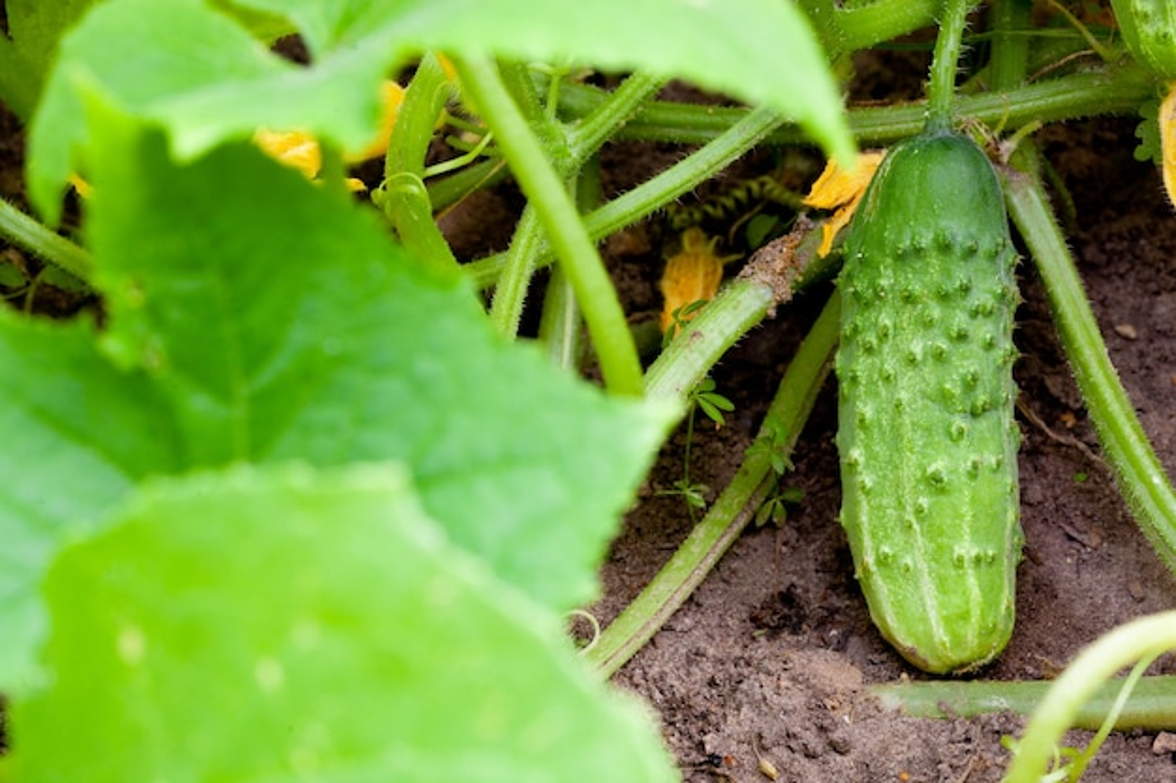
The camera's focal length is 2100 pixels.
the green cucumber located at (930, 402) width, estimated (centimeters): 3
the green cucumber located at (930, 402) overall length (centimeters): 11
